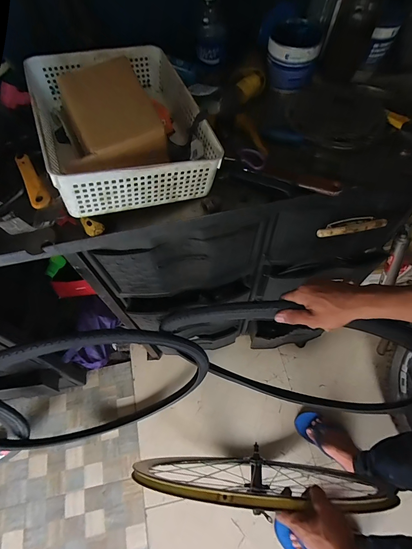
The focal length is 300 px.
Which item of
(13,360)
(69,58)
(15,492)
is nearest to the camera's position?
(69,58)

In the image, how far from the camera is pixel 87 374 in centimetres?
119.5

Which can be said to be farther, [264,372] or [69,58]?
[264,372]

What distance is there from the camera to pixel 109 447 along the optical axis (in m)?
1.074

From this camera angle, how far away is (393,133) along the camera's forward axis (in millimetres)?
530

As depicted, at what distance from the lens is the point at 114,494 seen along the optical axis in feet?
3.251

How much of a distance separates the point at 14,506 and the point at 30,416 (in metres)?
0.277

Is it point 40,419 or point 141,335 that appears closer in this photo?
point 141,335

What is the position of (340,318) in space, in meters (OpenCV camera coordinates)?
(0.200, 0.066, 0.441)

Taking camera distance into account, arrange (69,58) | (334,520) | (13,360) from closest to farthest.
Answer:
(334,520)
(69,58)
(13,360)

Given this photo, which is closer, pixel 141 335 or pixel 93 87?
pixel 93 87

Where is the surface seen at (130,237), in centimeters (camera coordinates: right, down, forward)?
(-11.9, -5.8, 46.9)

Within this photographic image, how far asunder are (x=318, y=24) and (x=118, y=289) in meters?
0.670

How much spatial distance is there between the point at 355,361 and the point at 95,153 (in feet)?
3.803

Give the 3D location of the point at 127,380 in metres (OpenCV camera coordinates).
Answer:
(-0.312, 0.423, 1.186)

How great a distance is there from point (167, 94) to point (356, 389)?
115.3 cm

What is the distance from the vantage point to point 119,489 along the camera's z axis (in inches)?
39.44

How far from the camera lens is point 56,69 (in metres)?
0.537

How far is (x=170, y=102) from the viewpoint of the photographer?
58.6cm

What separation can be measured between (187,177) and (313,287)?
0.256m

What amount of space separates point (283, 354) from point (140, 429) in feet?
2.018

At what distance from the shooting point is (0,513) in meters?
0.990

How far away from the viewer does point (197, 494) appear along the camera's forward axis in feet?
1.725
